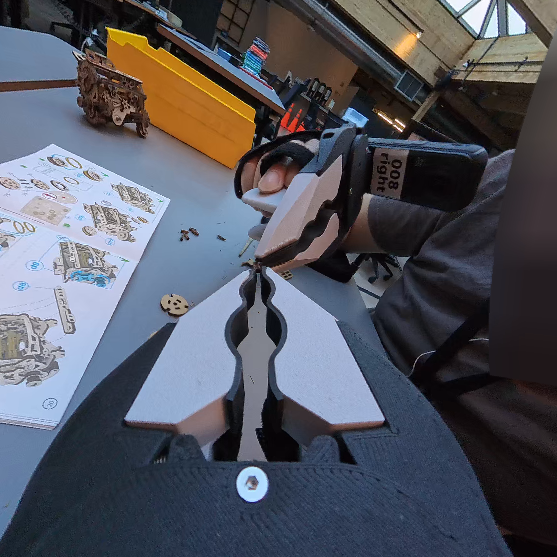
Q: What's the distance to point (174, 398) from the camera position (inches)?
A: 2.6
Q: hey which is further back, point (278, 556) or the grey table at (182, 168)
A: grey table at (182, 168)
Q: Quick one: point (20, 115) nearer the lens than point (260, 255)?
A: No
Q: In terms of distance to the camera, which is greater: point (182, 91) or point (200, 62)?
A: point (200, 62)
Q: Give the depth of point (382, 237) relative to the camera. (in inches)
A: 17.7
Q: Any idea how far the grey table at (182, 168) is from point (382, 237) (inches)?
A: 13.9
